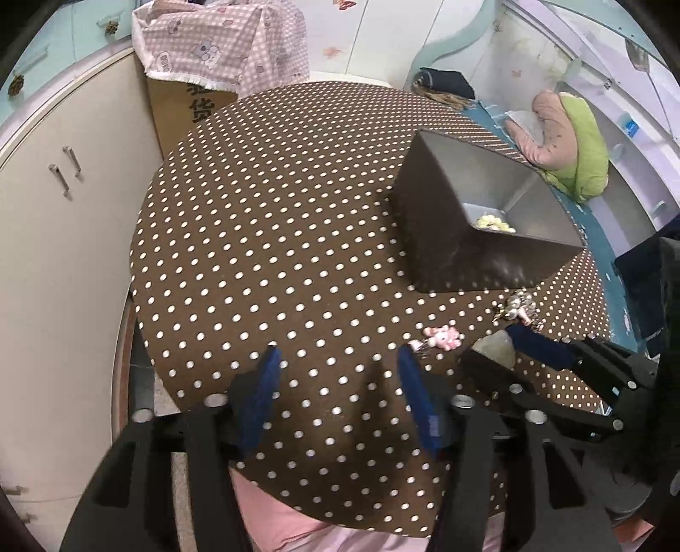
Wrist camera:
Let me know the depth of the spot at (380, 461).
~117 millimetres
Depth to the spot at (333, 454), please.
~116 millimetres
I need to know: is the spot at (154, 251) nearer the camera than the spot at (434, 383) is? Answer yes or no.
no
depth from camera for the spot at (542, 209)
~188 millimetres
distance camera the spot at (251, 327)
~140 millimetres
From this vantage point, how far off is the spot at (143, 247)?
~146 millimetres
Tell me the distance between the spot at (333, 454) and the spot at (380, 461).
~26 millimetres
